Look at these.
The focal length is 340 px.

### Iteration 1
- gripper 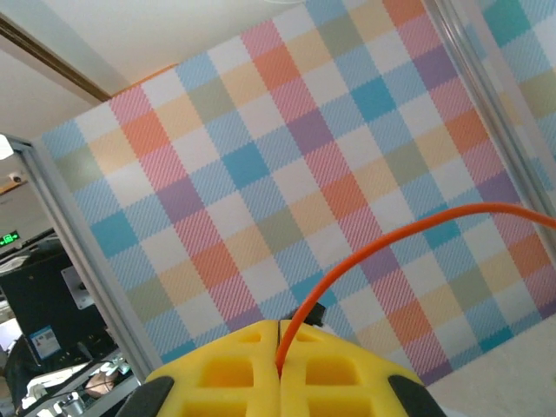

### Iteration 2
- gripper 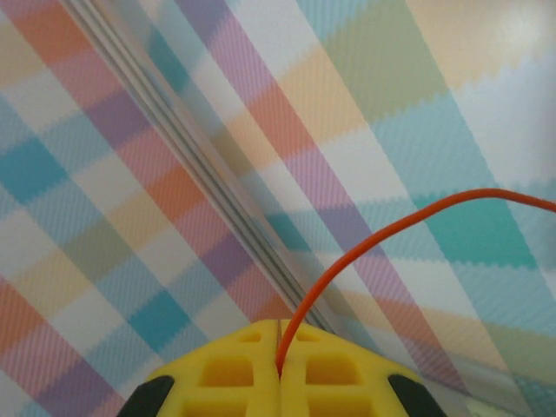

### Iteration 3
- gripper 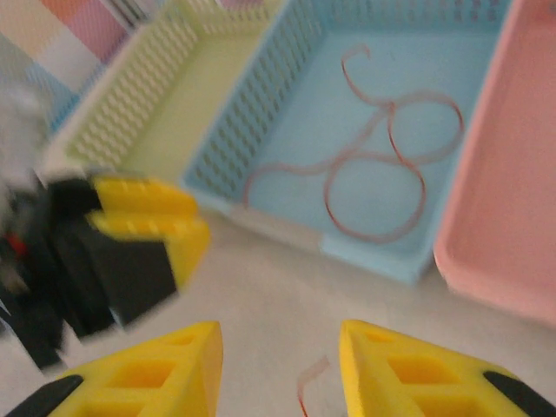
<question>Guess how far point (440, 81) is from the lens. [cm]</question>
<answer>Around 33.3cm.</answer>
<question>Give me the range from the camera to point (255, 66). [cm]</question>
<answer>Around 33.6cm.</answer>
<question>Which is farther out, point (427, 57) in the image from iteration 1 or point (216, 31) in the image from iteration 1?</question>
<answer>Point (216, 31) in the image from iteration 1.</answer>
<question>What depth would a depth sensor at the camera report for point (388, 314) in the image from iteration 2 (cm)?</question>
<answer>Around 54.0cm.</answer>
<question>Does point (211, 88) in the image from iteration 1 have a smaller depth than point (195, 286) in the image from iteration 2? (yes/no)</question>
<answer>No.</answer>
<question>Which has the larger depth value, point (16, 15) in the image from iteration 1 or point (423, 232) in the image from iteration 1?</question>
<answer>Point (16, 15) in the image from iteration 1.</answer>
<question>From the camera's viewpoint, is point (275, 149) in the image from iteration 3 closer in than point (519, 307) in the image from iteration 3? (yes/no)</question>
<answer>No.</answer>
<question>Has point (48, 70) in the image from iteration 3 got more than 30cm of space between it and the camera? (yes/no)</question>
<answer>Yes.</answer>
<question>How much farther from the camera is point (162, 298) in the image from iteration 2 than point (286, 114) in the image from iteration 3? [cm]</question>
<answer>25.9cm.</answer>
